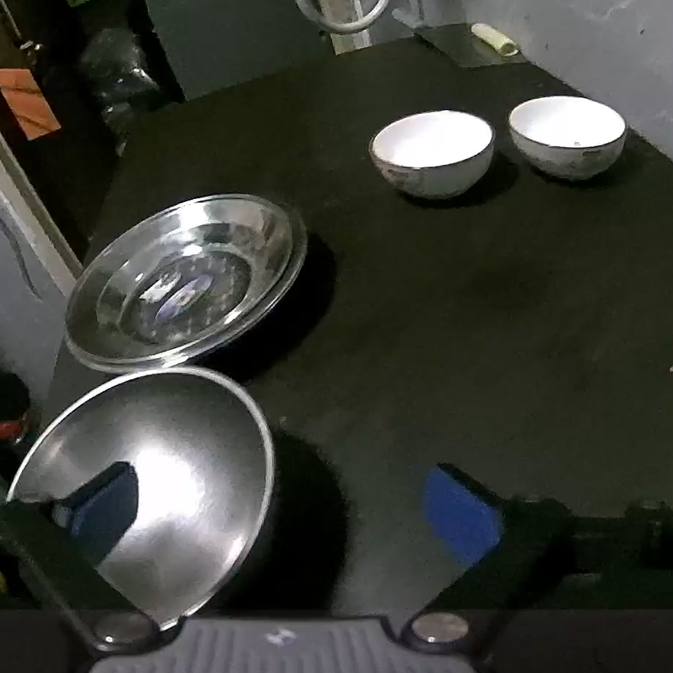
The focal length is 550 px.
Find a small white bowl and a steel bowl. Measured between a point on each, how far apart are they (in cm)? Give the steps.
Small white bowl: pixel (423, 151), depth ≈ 36.7 cm
Steel bowl: pixel (196, 273), depth ≈ 36.3 cm
Offset in the image plane ≈ 18.3 cm
Depth offset = 36.7 - 36.3 = 0.4 cm
Straight-line distance = sqrt(offset in the image plane^2 + depth offset^2) = sqrt(18.3^2 + 0.4^2) = 18.3 cm
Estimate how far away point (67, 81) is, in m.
1.518
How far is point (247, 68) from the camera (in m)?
1.223
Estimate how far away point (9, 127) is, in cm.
98.4
